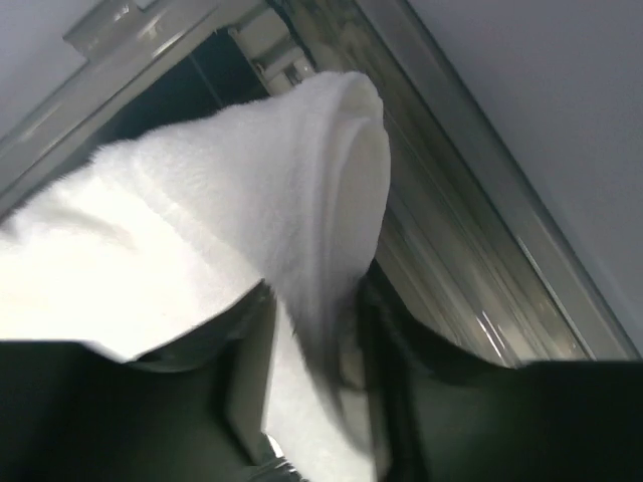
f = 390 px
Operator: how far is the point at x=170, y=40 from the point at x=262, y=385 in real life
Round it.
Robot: They're about 0.21 m apart.
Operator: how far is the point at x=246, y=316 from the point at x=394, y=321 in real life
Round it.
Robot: They're about 0.04 m apart.
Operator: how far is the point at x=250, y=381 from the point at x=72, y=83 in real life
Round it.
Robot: They're about 0.23 m apart.
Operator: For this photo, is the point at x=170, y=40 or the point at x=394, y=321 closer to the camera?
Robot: The point at x=394, y=321, by the look of it.
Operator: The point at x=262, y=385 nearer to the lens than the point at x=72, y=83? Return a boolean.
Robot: true
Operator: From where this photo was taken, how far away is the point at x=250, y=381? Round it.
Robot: Around 0.10 m.
